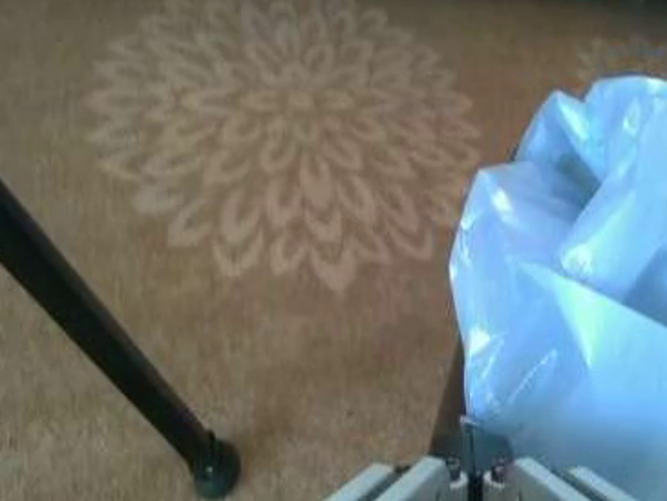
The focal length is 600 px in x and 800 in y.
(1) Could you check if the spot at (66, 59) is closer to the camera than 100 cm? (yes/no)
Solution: yes
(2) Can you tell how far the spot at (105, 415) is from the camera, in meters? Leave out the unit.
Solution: 0.480
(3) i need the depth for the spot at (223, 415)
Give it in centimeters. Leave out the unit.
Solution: 49.1
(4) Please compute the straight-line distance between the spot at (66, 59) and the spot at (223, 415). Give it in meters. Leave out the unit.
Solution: 0.398
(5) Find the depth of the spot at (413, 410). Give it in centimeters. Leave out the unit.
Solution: 50.8
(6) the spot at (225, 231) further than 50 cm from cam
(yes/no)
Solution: yes
